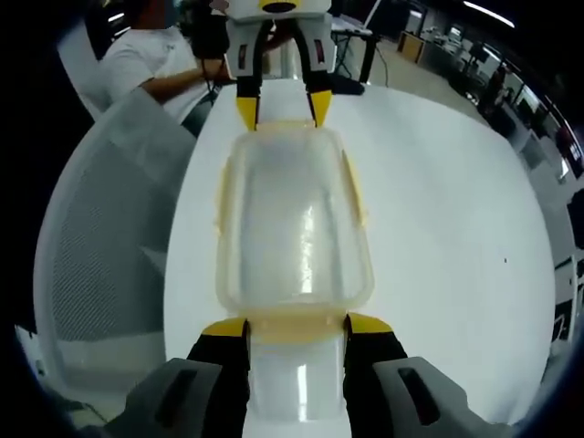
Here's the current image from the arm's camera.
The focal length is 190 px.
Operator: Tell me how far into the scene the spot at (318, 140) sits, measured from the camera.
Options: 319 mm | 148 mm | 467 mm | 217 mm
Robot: 217 mm
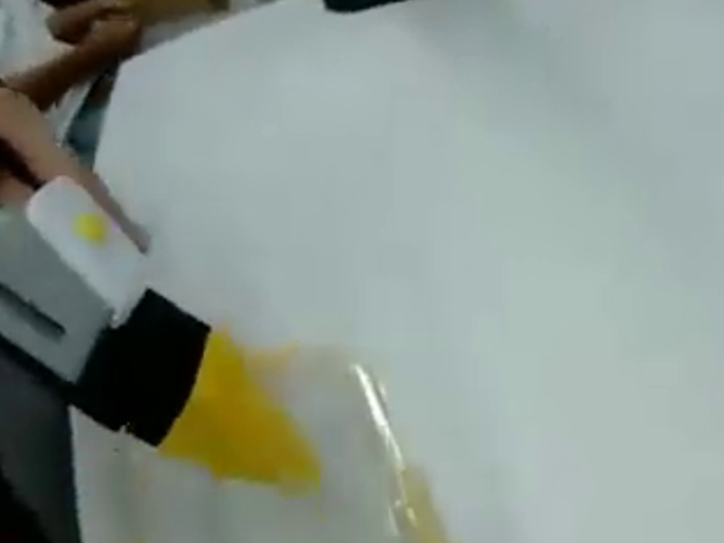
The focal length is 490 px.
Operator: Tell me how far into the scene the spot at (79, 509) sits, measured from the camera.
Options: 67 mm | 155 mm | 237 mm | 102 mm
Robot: 237 mm
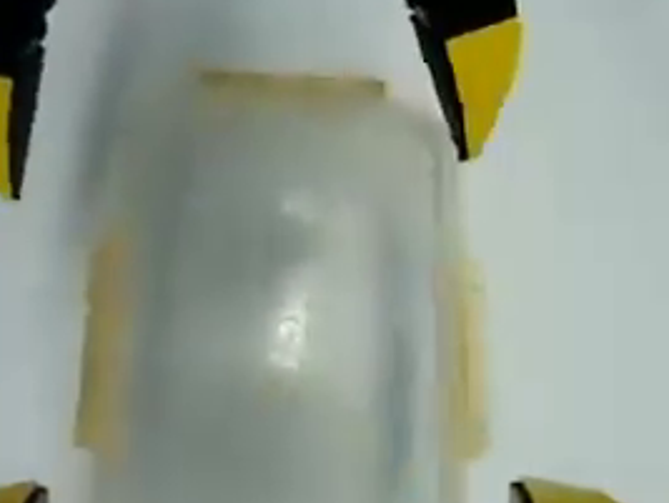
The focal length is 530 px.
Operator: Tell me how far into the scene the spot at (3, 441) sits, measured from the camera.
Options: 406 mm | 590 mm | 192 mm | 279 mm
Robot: 192 mm
